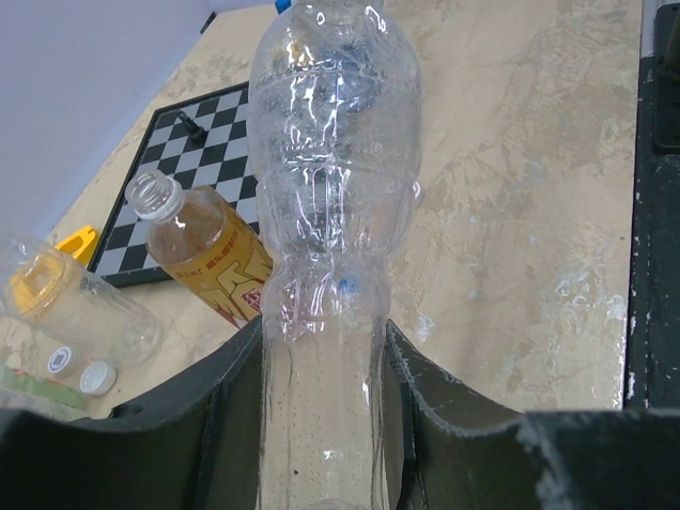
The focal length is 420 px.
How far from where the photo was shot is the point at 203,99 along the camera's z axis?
61.5 cm

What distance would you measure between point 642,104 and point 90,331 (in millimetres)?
540

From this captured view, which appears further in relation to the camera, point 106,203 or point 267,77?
point 106,203

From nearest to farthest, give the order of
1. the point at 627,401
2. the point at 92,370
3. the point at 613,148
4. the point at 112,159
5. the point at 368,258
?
the point at 368,258 → the point at 627,401 → the point at 613,148 → the point at 92,370 → the point at 112,159

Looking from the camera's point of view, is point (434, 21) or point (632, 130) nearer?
point (632, 130)

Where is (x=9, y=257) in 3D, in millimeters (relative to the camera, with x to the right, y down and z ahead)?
(-241, 2, 304)

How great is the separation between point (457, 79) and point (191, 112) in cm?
37.1

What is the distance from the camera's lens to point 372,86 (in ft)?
0.381

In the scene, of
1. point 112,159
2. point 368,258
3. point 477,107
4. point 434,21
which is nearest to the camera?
point 368,258

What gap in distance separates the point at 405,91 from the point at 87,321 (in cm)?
34.8

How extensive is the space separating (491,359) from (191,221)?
232 millimetres

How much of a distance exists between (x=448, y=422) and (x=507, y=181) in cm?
36.7

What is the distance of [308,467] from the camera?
9.9 cm

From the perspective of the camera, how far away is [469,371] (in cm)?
30.7

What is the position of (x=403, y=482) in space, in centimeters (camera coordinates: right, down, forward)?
(1.3, 4.7, 8.5)

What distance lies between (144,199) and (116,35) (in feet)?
1.967

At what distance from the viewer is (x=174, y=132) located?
592mm

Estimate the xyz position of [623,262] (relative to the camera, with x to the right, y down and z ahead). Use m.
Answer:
(0.217, 0.006, 0.311)

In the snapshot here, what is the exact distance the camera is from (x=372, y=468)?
100 mm

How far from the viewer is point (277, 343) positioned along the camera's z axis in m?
0.105

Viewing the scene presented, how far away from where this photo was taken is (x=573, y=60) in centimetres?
44.1

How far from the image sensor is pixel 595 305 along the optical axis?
11.89 inches

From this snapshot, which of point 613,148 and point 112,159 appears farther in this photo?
point 112,159
